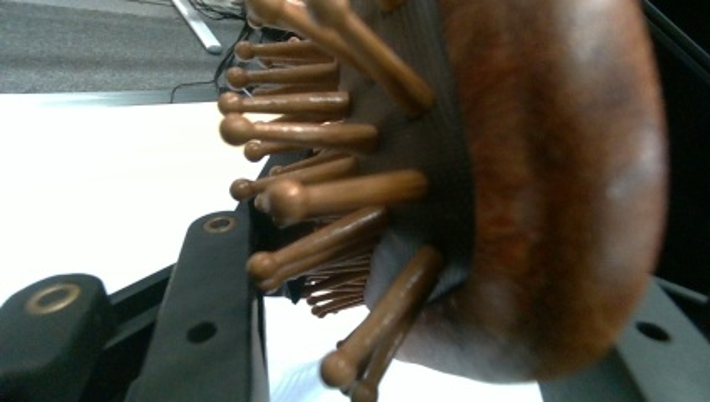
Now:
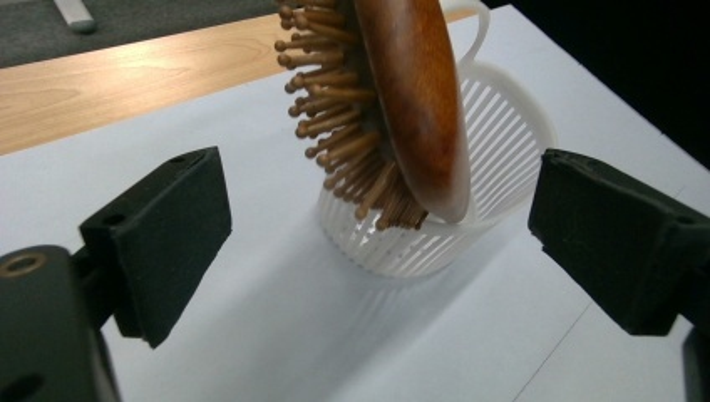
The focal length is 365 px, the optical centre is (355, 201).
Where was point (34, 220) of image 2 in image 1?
out of view
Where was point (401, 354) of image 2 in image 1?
out of view
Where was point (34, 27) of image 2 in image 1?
out of view
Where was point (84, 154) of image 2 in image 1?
out of view
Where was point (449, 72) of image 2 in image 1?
moved
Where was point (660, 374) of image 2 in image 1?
out of view
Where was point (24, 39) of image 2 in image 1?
out of view
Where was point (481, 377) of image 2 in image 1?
out of view
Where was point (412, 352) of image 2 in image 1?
out of view
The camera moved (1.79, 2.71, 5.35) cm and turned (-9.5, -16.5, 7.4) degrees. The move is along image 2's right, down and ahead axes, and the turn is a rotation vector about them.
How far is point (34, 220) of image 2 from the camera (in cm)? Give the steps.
Same point in image 1: out of view, so can't triangulate
Depth by eye ≈ 20.7 cm
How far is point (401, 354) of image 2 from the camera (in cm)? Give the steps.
Same point in image 1: out of view, so can't triangulate
Depth by eye ≈ 22.1 cm
